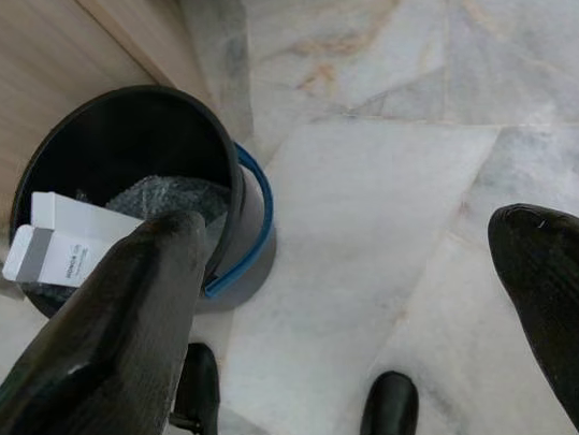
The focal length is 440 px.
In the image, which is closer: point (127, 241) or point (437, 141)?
point (127, 241)

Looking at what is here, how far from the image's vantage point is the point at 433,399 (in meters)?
0.619

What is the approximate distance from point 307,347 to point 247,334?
3.89 inches

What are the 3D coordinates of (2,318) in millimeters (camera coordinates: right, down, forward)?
(-543, 191, 831)

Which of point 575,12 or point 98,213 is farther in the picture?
point 575,12

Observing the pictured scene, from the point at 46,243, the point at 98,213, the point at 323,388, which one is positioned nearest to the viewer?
the point at 46,243

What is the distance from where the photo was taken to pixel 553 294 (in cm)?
7.7

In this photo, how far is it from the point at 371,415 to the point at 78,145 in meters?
0.529

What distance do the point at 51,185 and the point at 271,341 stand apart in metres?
0.385

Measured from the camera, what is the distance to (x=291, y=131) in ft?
2.547

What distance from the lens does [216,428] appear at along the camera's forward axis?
65.8 centimetres

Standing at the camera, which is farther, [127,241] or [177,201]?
[177,201]

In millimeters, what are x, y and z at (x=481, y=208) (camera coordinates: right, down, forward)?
(295, -13, 670)

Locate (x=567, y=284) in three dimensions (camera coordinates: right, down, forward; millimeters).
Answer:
(46, 11, 73)

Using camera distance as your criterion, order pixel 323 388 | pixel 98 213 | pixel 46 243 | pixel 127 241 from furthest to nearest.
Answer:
pixel 323 388 > pixel 98 213 > pixel 46 243 > pixel 127 241

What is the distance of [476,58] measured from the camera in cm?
72.9

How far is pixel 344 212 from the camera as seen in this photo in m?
0.715

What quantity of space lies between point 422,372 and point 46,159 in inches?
22.84

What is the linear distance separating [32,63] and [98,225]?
0.669ft

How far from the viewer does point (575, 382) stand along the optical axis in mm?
75

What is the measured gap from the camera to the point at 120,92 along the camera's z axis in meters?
0.524

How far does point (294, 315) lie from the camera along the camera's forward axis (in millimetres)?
690

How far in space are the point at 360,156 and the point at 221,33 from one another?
393mm
